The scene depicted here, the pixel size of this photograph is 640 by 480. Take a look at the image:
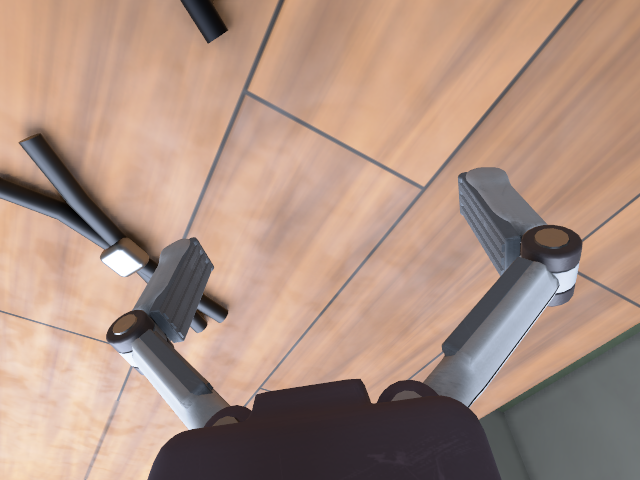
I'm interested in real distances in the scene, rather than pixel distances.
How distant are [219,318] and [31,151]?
0.16m

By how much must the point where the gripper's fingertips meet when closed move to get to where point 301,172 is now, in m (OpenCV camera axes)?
(-0.013, -0.035, 0.091)

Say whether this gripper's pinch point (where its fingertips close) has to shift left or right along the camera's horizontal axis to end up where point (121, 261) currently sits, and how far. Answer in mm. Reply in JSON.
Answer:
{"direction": "left", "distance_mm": 133}

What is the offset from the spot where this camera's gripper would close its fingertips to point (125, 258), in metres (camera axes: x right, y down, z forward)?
(-0.130, 0.018, 0.110)

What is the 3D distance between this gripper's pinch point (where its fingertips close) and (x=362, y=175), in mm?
100

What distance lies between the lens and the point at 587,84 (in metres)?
0.19

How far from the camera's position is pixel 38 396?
1.235ft

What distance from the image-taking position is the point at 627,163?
8.45 inches

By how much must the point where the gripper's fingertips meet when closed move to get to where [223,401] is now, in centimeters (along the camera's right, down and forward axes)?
(-2.3, 4.2, -4.8)

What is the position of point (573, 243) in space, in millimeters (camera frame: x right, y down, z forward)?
(56, 1, 80)

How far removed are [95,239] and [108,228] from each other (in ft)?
0.04

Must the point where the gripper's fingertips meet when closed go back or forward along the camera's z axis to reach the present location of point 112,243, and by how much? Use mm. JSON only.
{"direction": "forward", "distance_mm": 110}

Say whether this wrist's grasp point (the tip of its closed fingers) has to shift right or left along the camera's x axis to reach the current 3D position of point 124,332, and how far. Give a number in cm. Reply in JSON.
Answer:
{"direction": "left", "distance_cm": 5.5}

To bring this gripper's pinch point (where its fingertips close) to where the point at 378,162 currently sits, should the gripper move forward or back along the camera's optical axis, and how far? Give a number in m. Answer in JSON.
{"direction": "forward", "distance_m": 0.086}

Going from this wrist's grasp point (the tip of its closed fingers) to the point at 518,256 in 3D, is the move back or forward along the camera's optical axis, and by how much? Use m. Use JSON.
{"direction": "back", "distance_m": 0.038}

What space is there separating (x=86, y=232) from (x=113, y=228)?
16 mm

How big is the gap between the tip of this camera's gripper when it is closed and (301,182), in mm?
100

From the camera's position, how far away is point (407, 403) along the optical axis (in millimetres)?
56

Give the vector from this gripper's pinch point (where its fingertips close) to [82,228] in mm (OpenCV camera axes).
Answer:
(-154, -1, 104)

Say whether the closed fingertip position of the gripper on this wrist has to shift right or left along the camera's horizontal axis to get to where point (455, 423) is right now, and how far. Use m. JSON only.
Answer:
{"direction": "right", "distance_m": 0.017}
